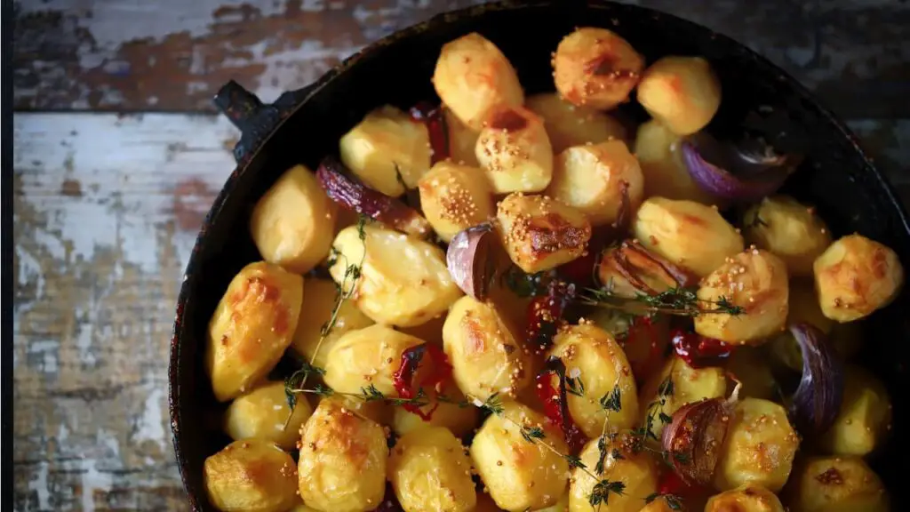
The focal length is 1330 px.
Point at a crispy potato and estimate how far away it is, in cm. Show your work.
Location: (251, 327)
Edges: (219, 400), (280, 267)
Apparent size = √((280 - 219)² + (400 - 267)²) = 146 px
Real size ≈ 6.0 cm
Distance = focal length × real size / apparent size = 1330 × 6.0 / 146 = 54.7 cm
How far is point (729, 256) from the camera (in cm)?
54.9
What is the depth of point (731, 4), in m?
0.666
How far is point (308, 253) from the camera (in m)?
0.564
